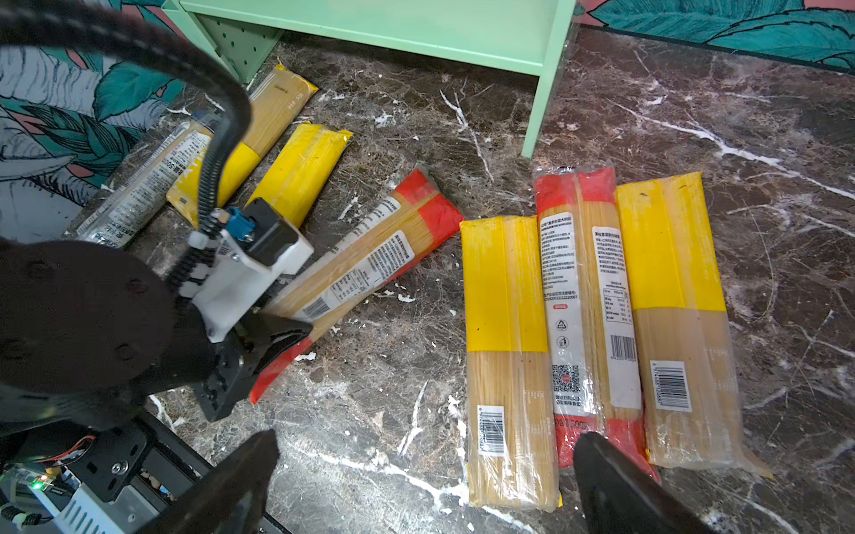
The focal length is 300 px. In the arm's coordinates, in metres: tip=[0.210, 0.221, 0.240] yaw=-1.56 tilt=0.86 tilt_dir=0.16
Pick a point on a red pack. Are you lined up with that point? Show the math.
Red pack: at (582, 301)
Going straight down, the gripper lands at: (459, 417)
Error right in the picture ≈ 0.126 m
Error up in the picture ≈ 0.099 m
Picture right, in the arm's axes = (cos(yaw), sin(yaw)) = (cos(-1.56), sin(-1.56)) = (0.011, -1.000)
Picture up, in the arm's axes = (-sin(yaw), cos(yaw)) = (1.000, 0.011)
Move = error right × picture right + error up × picture up = 0.126 × (0.011, -1.000) + 0.099 × (1.000, 0.011) = (0.100, -0.125) m
Target = tip + move = (0.210, 0.221) + (0.100, -0.125) = (0.310, 0.096) m
Length of the move = √(0.100² + (-0.125)²) = 0.160 m
Lined up (within 0.02 m)? 0.160 ≥ 0.02, so no
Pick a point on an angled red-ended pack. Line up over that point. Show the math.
Angled red-ended pack: at (370, 258)
Going straight down, the gripper lands at: (459, 417)
Error right in the picture ≈ -0.082 m
Error up in the picture ≈ 0.146 m
Picture right, in the arm's axes = (cos(yaw), sin(yaw)) = (cos(-1.56), sin(-1.56)) = (0.011, -1.000)
Picture up, in the arm's axes = (-sin(yaw), cos(yaw)) = (1.000, 0.011)
Move = error right × picture right + error up × picture up = -0.082 × (0.011, -1.000) + 0.146 × (1.000, 0.011) = (0.145, 0.084) m
Target = tip + move = (0.210, 0.221) + (0.145, 0.084) = (0.355, 0.305) m
Length of the move = √(0.145² + 0.084²) = 0.168 m
Lined up already (within 0.02 m)? 0.168 ≥ 0.02, so no
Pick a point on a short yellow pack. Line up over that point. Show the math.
Short yellow pack: at (301, 166)
Going straight down, the gripper lands at: (459, 417)
Error right in the picture ≈ -0.197 m
Error up in the picture ≈ 0.295 m
Picture right, in the arm's axes = (cos(yaw), sin(yaw)) = (cos(-1.56), sin(-1.56)) = (0.011, -1.000)
Picture up, in the arm's axes = (-sin(yaw), cos(yaw)) = (1.000, 0.011)
Move = error right × picture right + error up × picture up = -0.197 × (0.011, -1.000) + 0.295 × (1.000, 0.011) = (0.293, 0.200) m
Target = tip + move = (0.210, 0.221) + (0.293, 0.200) = (0.503, 0.421) m
Length of the move = √(0.293² + 0.200²) = 0.355 m
Lined up already (within 0.02 m)? 0.355 ≥ 0.02, so no
